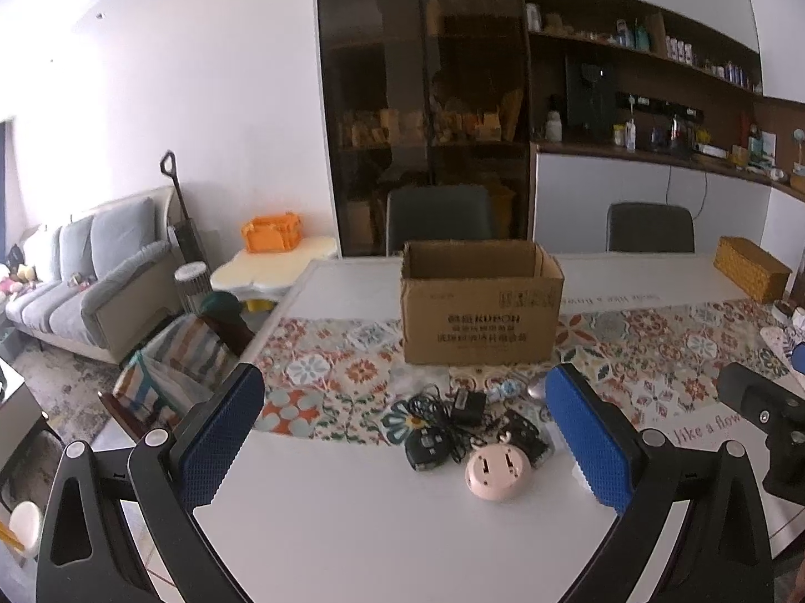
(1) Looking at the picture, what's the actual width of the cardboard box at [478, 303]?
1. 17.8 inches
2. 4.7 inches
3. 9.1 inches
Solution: 3
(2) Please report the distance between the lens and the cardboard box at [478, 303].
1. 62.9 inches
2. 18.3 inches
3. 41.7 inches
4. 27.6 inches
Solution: 2
